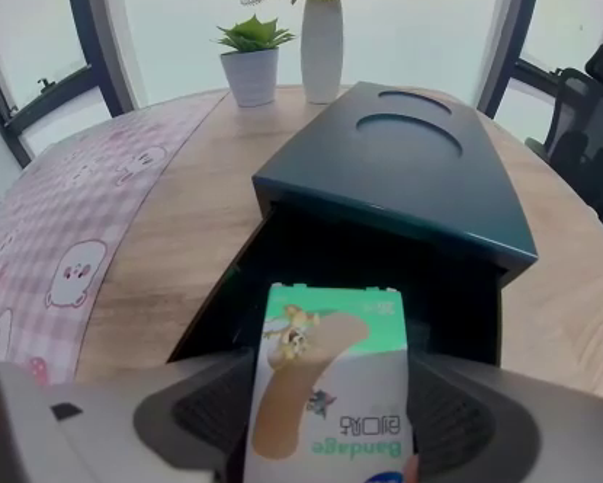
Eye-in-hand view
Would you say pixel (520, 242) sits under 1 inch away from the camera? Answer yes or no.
no
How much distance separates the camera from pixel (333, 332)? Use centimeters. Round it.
9 centimeters
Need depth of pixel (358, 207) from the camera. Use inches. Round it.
4 inches
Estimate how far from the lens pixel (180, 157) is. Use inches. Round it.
11 inches
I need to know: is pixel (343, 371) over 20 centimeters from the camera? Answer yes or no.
no
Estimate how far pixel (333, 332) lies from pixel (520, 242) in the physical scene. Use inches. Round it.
4 inches
